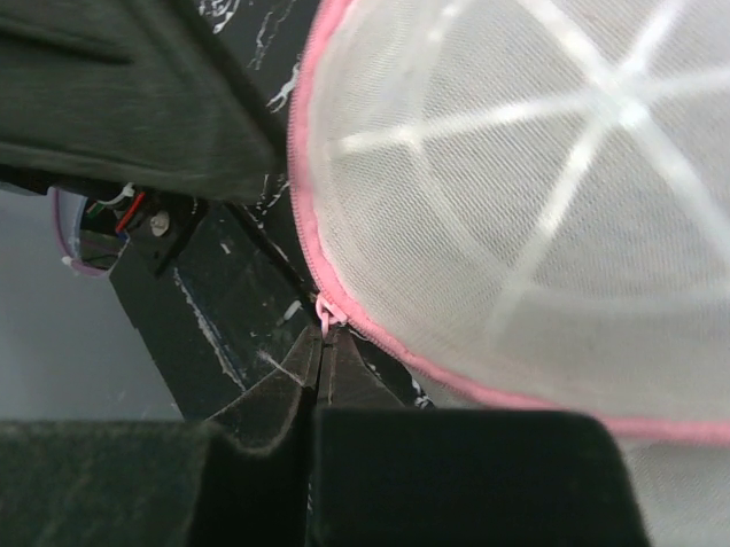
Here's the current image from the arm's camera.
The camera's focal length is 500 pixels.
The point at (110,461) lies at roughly 31 mm from the camera.
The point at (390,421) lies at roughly 33 mm from the camera.
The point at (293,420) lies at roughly 77 mm from the camera.
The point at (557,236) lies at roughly 123 mm from the camera.
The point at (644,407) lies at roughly 121 mm from the camera.
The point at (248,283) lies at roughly 313 mm from the camera.
